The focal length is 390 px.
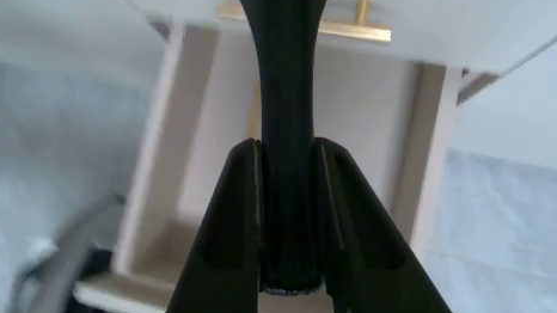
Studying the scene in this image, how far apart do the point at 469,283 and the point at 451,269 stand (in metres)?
0.054

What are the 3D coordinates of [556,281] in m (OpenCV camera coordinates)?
(0.663, 0.299, 0.957)

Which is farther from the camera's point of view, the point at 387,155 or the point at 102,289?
the point at 387,155

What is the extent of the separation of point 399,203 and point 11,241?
111.5 centimetres

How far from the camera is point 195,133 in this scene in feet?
2.057

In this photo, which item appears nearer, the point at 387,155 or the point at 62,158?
the point at 387,155

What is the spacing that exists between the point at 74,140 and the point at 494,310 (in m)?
1.202

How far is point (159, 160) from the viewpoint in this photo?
51.4 cm

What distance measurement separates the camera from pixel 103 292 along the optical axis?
0.445 meters

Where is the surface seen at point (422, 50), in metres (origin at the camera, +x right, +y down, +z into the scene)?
(0.169, -0.125, 0.470)

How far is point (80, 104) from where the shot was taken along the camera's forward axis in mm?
1111

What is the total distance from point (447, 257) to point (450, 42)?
0.701 metres

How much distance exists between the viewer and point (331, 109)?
0.640 m

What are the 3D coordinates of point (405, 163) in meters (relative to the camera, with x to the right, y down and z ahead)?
(0.191, 0.010, 0.598)

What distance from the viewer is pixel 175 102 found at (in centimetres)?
52.2

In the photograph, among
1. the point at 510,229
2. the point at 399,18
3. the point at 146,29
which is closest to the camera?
the point at 399,18

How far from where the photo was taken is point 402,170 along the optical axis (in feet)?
1.984

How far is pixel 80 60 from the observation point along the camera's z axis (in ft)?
2.850

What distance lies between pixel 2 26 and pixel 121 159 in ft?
1.511

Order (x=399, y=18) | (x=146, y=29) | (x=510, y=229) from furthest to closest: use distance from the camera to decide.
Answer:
(x=510, y=229), (x=146, y=29), (x=399, y=18)

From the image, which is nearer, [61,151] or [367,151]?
[367,151]

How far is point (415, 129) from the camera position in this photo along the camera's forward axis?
22.98 inches

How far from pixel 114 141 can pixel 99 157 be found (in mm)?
62
